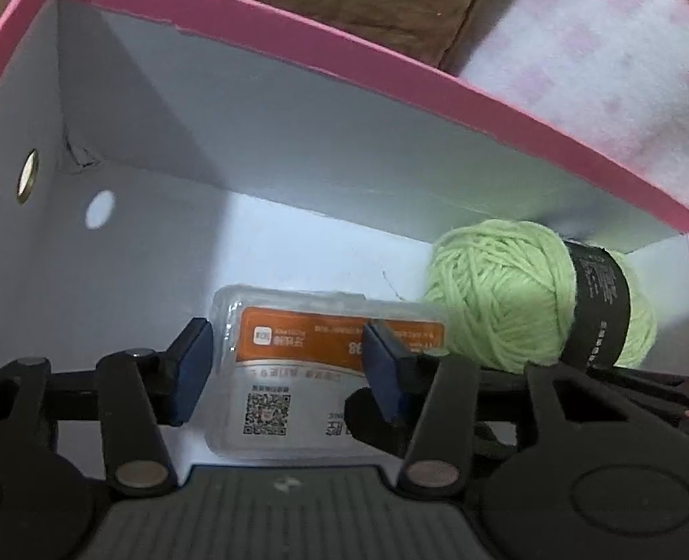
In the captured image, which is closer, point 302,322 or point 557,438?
point 557,438

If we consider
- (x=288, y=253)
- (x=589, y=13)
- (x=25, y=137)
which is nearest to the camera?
(x=25, y=137)

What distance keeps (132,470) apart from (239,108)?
122 millimetres

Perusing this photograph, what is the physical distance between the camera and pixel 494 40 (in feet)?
0.570

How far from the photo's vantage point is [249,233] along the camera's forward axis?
21.1 cm

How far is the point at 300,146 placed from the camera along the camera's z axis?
170 millimetres

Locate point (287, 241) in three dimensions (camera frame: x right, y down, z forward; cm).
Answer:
(-2.5, -1.7, 21.6)

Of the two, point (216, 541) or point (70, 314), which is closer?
point (216, 541)

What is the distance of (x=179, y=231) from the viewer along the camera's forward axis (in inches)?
7.80

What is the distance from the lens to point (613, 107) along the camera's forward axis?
0.171 meters

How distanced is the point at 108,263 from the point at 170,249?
0.026 metres

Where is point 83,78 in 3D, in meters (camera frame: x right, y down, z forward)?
(-0.084, -0.064, 0.137)

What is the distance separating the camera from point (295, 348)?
0.523ft

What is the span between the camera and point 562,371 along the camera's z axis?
0.304ft

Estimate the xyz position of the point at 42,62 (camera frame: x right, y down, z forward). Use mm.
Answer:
(-86, -62, 115)

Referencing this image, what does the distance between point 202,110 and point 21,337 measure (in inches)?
4.31

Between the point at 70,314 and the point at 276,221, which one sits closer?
the point at 70,314

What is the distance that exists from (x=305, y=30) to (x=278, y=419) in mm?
118

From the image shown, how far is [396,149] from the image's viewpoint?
0.165 meters

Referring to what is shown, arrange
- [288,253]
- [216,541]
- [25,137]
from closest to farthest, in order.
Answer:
[216,541], [25,137], [288,253]

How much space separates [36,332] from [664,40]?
10.43 inches

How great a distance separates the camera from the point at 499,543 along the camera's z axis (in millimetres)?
53

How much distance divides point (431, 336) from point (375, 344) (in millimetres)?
46
